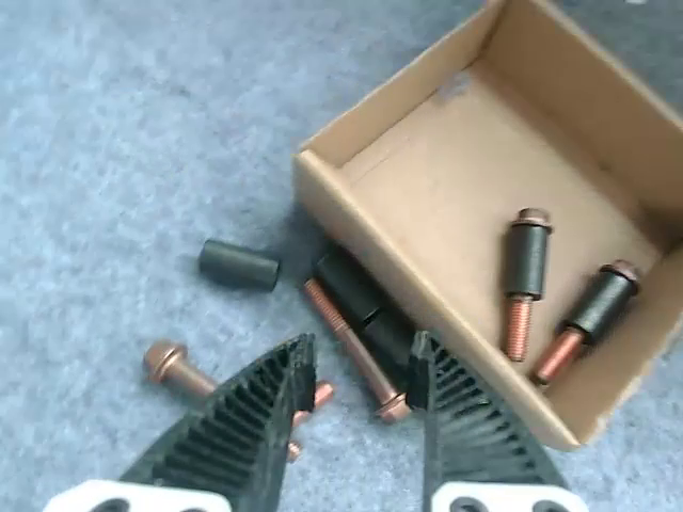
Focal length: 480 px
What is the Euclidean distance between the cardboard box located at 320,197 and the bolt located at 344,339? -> 6.5 cm
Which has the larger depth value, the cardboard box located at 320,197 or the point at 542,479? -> the cardboard box located at 320,197
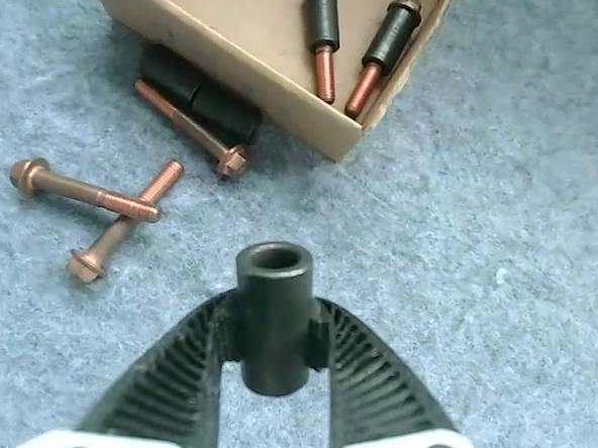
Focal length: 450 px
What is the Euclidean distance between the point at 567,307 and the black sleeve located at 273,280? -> 21.8 cm
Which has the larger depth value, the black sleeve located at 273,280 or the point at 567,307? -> the point at 567,307
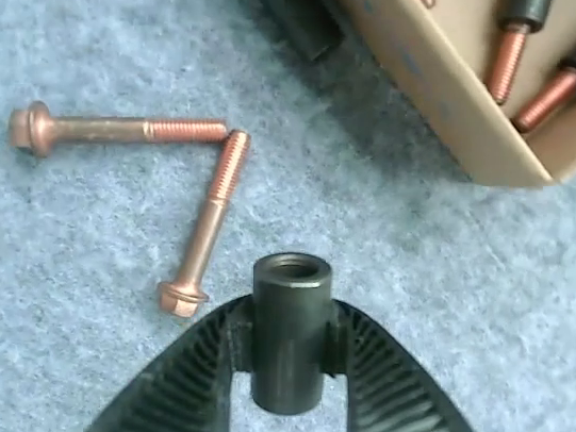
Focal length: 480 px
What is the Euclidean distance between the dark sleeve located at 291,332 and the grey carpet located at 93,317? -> 12.1 cm
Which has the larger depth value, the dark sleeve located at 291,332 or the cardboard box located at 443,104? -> the cardboard box
